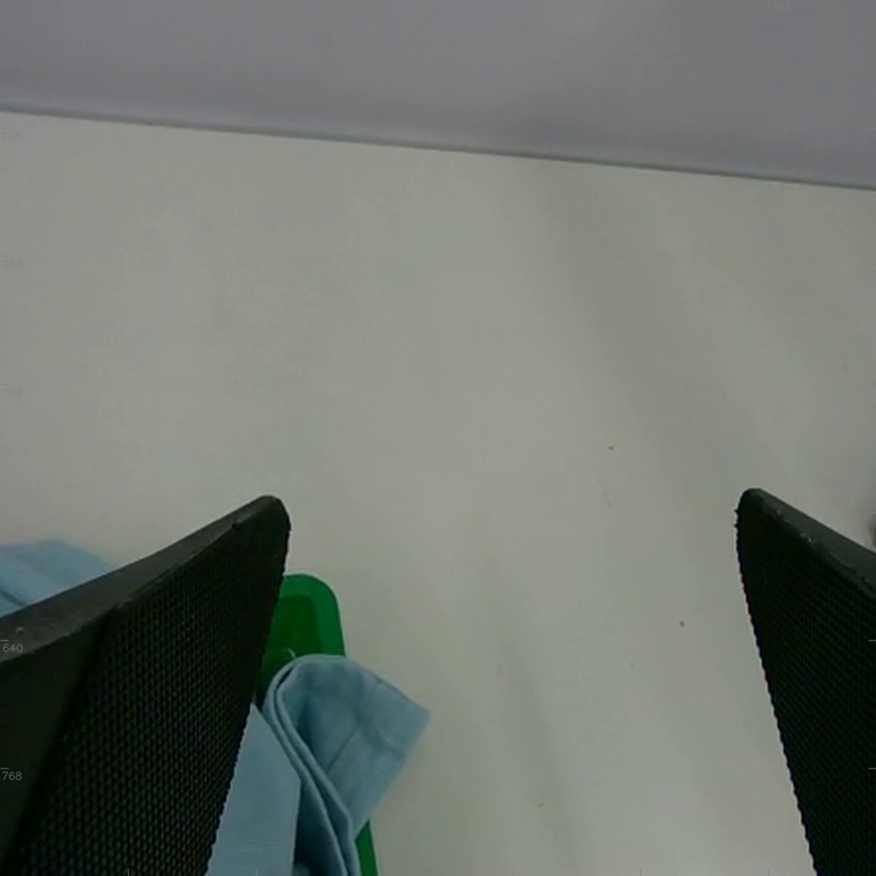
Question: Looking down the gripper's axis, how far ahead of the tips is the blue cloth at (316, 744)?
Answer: 1.8 cm

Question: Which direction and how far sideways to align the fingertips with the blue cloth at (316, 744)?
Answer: 8.2 cm left

